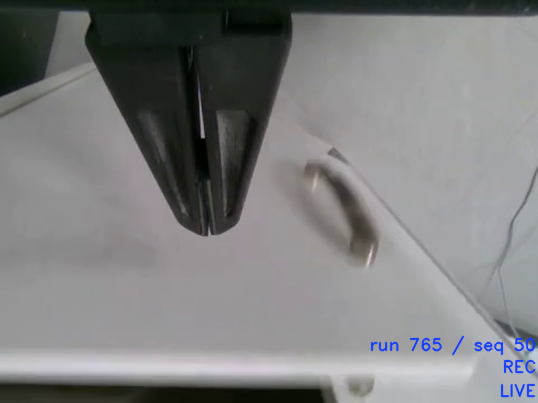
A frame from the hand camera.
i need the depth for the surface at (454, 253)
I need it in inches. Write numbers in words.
Forty-nine inches.
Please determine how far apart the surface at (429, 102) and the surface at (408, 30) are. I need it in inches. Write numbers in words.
Eight inches.
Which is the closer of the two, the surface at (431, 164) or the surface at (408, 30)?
The surface at (408, 30).
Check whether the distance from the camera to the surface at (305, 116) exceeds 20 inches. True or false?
True.
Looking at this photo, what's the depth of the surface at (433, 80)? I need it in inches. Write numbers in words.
Thirty-nine inches.
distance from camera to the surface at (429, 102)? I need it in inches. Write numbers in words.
Forty inches.
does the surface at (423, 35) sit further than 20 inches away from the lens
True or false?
True.
